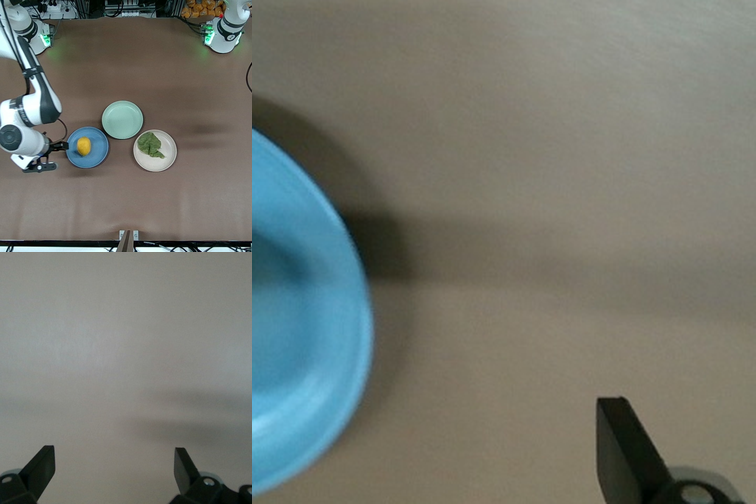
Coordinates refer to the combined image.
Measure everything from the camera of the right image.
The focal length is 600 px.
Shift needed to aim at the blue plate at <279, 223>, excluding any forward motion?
left by 6.7 cm and up by 3.3 cm
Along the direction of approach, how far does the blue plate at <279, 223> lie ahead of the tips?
10.1 cm
